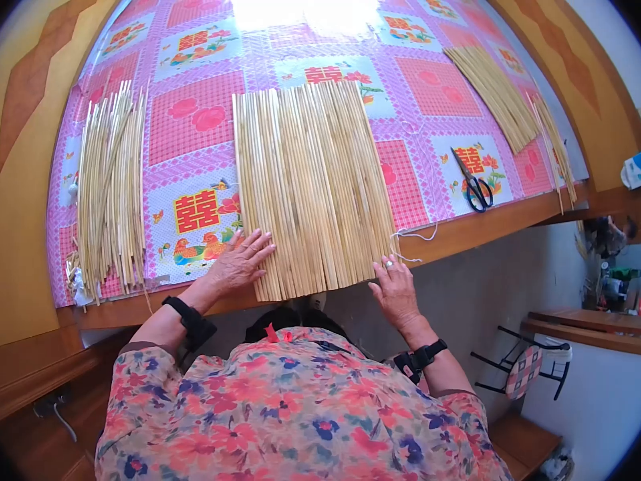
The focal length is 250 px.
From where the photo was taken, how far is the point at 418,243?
0.580 metres

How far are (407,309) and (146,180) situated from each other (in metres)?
0.687

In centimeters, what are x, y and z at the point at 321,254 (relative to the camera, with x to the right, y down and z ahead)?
(0.2, 3.0, 53.3)

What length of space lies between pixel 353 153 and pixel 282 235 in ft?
0.837

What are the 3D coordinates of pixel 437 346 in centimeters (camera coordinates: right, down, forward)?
(21.1, 19.1, 37.9)

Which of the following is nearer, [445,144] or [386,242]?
[386,242]

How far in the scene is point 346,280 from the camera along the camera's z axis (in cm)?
53.6

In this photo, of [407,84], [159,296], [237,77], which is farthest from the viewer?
[407,84]

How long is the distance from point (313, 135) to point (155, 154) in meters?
0.419

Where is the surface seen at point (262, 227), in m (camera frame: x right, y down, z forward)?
(-0.125, -0.029, 0.520)

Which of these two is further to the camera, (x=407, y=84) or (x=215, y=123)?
(x=407, y=84)

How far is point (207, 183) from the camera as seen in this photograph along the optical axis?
0.525 metres

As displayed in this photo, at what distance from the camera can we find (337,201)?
545 mm

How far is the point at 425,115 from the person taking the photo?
24.05 inches

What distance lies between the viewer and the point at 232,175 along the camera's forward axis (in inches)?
20.93

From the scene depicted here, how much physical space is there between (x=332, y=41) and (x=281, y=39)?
161 mm

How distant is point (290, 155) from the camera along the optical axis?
1.772ft

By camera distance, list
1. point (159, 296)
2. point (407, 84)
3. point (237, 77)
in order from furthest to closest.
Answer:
point (407, 84)
point (237, 77)
point (159, 296)

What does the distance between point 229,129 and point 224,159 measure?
83mm

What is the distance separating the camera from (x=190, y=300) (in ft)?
1.199

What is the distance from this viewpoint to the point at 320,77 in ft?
1.890

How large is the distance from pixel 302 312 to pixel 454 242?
82.0cm
